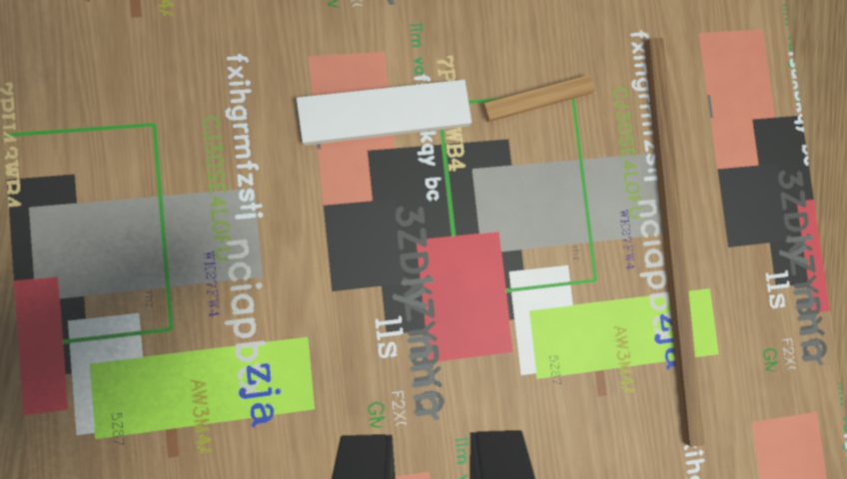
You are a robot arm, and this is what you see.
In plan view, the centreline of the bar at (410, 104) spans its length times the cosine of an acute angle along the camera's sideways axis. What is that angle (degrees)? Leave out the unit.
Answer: 8
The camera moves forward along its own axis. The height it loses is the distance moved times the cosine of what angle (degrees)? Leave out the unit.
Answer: 8
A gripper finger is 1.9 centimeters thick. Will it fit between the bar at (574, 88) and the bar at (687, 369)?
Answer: yes
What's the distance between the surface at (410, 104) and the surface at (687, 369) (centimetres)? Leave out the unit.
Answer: 21.1
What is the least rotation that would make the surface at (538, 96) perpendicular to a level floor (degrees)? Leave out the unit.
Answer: 90
